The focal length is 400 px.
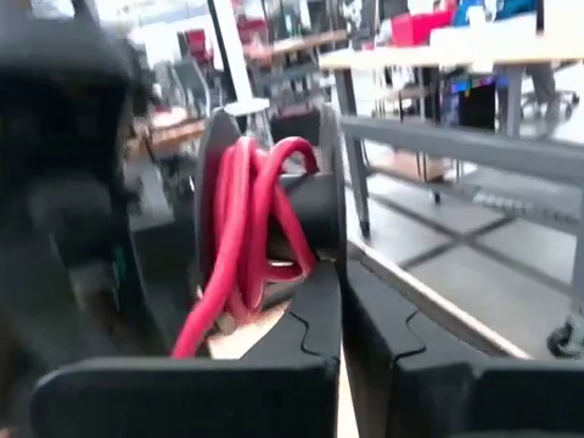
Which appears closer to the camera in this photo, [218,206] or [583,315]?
[218,206]

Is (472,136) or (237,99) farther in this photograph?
(237,99)

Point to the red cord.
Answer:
(241, 231)

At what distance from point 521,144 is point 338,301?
133.2 centimetres

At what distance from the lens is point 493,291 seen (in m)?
1.626

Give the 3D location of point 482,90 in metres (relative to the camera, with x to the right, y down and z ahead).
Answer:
(1.459, -0.983, 2.955)

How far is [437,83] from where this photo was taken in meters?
1.756

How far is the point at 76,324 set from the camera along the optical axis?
4.21 inches

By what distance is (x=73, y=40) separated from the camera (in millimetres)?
121

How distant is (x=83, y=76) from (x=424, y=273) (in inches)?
73.67

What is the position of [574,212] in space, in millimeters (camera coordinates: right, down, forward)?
(874, -21, 1186)

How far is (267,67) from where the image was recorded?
15.289ft

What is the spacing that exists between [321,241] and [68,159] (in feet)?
0.301

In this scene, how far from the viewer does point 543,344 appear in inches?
52.37

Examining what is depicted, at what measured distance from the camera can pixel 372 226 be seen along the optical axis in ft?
7.684

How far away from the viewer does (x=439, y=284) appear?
1742mm

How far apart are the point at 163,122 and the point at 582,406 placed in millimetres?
2274
